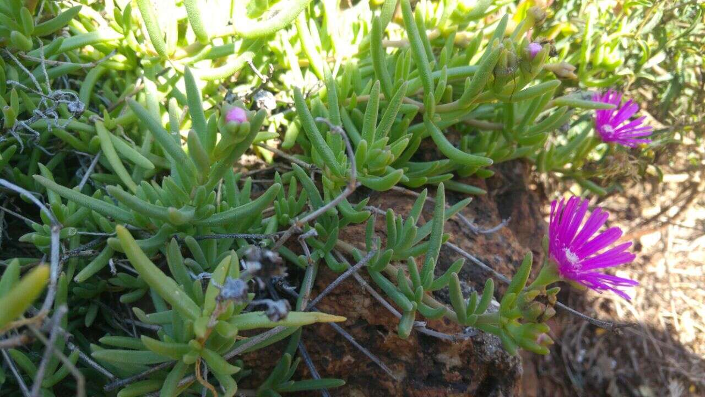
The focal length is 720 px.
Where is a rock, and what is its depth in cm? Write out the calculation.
Location: (418, 348)
Opposite edges: (307, 395), (539, 204)
Apparent span = sqrt((539 - 307)^2 + (395 - 204)^2) = 301 px
True span ≈ 14.0 cm
Depth = focal length * true span / apparent span = 720 * 14.0 / 301 = 33.5 cm
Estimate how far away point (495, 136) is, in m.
0.401
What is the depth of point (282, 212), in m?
0.329
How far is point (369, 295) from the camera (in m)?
0.332
